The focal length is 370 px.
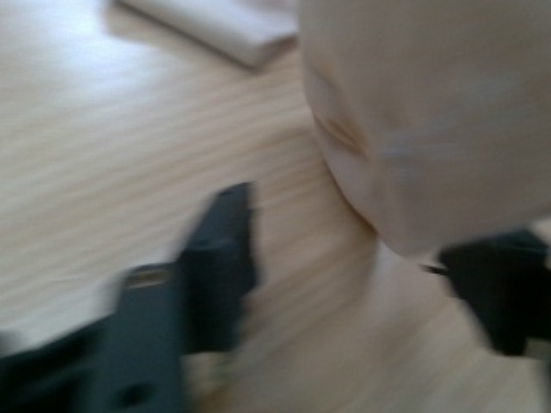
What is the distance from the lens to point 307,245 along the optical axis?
12.5cm

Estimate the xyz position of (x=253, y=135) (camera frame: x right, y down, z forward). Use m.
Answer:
(-0.008, -0.028, 0.148)

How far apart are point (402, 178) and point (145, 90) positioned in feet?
0.376

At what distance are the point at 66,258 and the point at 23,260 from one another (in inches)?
0.41

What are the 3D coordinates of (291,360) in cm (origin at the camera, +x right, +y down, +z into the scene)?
(0.5, 4.3, 10.4)

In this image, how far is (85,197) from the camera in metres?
0.121

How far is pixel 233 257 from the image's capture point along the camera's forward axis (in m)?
0.074

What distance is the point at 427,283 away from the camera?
4.90 inches

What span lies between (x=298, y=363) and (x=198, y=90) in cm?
11.2

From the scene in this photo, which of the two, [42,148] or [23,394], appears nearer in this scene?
[23,394]

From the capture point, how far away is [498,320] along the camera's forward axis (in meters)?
0.073

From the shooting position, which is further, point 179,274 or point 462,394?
point 462,394

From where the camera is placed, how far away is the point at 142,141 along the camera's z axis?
0.137m

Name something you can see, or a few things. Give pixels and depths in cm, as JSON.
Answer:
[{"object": "held sock", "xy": [477, 110], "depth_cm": 5.9}]

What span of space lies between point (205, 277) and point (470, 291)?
0.193ft

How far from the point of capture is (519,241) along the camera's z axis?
71 mm

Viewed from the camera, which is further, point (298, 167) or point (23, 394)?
point (298, 167)

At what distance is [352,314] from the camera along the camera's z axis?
11.4 centimetres
